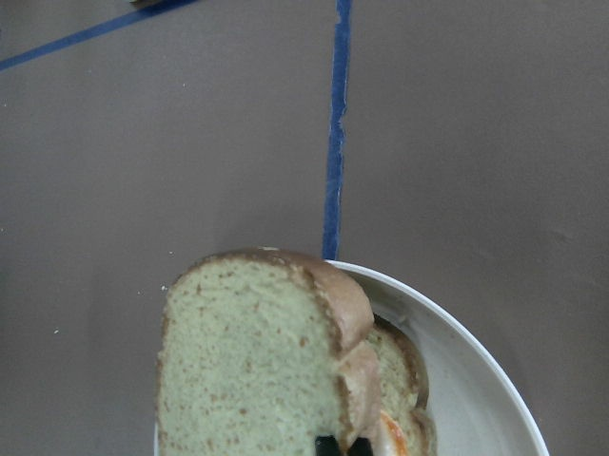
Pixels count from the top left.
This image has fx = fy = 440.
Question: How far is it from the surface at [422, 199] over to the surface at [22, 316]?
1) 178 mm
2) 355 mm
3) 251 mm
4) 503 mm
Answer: 2

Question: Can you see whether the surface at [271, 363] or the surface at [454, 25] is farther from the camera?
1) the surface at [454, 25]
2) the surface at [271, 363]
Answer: 1

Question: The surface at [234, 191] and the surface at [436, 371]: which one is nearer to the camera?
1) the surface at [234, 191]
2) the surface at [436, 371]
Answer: 2

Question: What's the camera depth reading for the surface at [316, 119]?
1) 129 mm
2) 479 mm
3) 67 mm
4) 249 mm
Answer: 4

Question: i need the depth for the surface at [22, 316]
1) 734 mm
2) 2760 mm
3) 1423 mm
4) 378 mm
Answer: 4

